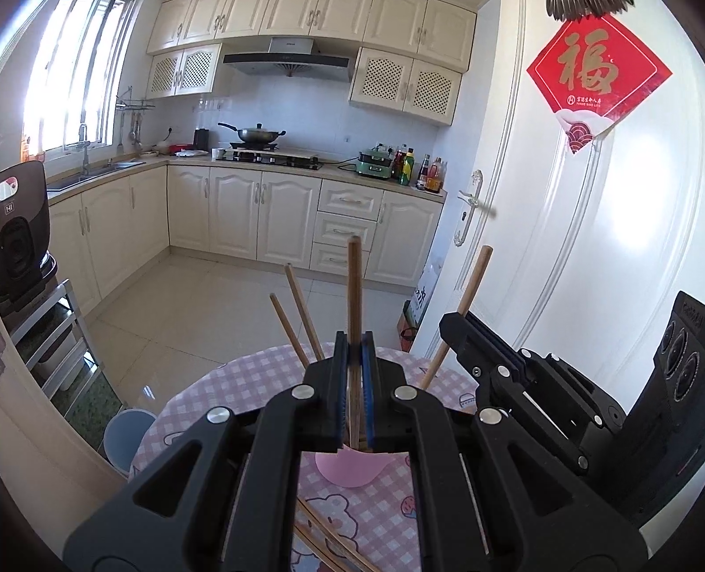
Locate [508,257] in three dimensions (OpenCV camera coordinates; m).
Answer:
(0.382, -0.066, 0.589)

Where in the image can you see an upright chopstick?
(353, 282)

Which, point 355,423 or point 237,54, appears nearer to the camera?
point 355,423

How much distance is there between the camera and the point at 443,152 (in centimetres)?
174.7

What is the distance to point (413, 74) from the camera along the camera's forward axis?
4.711 ft

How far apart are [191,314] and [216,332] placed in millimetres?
228

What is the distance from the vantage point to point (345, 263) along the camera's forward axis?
190.3 cm

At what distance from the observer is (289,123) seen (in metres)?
1.864

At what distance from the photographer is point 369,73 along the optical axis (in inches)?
56.71

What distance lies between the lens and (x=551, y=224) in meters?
0.445

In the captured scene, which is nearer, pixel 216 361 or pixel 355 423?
pixel 355 423

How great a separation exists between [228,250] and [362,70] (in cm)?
161.5

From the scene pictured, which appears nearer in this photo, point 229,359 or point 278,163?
point 229,359

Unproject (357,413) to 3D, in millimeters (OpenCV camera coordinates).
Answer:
(2, 66, 131)

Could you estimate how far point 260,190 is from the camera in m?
1.644

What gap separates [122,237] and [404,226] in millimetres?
1862

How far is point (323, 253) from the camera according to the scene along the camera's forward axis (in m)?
1.873

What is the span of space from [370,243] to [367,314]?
0.480m
